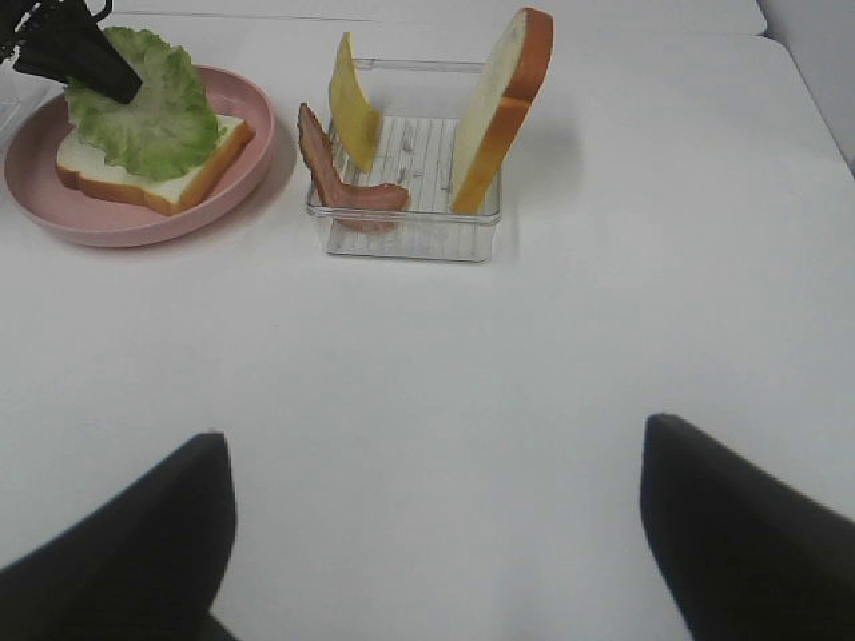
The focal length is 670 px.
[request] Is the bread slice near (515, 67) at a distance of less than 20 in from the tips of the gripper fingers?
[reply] yes
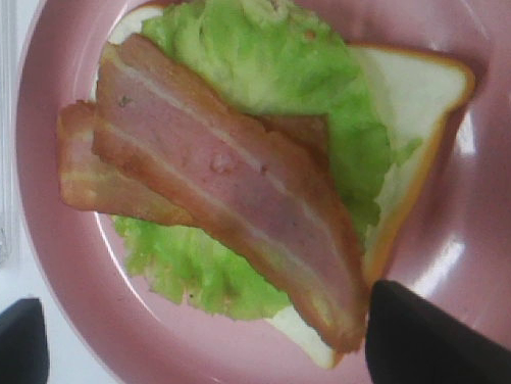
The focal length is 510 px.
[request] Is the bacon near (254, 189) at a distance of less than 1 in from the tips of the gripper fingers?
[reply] no
